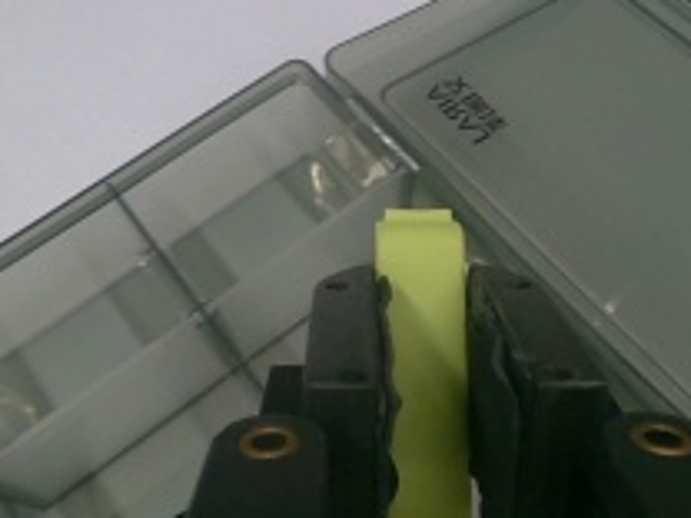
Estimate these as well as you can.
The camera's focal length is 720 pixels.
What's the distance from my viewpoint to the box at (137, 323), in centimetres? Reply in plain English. Looking through the camera, the box at (137, 323) is about 21.7 centimetres away.
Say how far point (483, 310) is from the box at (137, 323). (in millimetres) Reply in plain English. Taking depth into account, point (483, 310) and the box at (137, 323) are 154 millimetres apart.
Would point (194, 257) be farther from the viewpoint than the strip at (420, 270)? yes
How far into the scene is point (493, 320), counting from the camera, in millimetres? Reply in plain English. The depth of point (493, 320) is 82 millimetres.
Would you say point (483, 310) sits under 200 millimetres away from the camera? yes
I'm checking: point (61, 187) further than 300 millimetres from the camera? no
